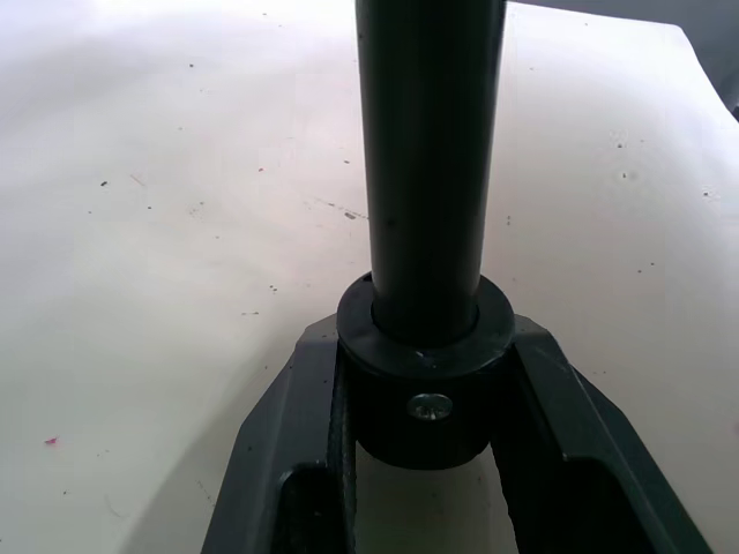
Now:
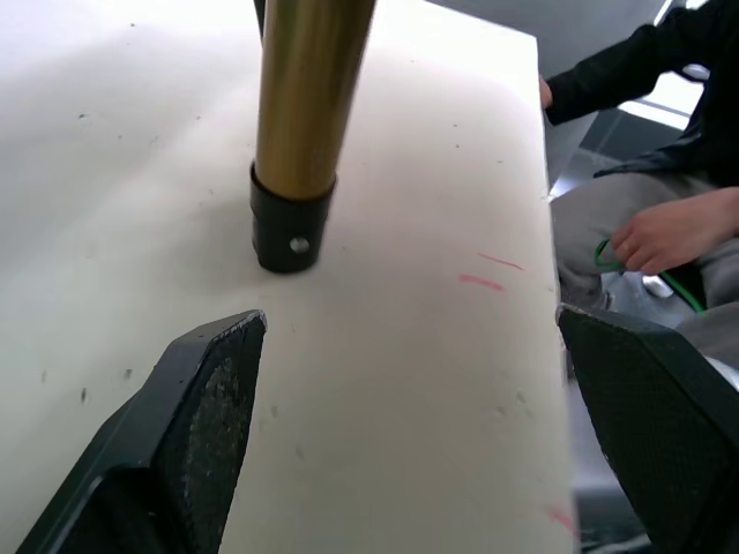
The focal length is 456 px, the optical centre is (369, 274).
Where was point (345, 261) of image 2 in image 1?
hidden
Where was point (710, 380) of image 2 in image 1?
on the gripper
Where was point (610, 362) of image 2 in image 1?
on the gripper
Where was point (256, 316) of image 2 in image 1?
on the gripper
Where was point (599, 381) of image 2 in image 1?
on the gripper
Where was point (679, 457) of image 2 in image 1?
on the gripper
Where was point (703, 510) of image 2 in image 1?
on the gripper
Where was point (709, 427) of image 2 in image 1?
on the gripper
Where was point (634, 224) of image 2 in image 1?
out of view
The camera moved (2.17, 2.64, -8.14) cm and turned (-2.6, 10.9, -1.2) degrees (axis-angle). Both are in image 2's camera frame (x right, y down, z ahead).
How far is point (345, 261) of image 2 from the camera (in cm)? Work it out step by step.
In image 1: hidden, so can't triangulate
Depth ≈ 18.6 cm
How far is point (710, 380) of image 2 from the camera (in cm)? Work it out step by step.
In image 1: it moves with the camera, so can't triangulate
Depth ≈ 6.5 cm
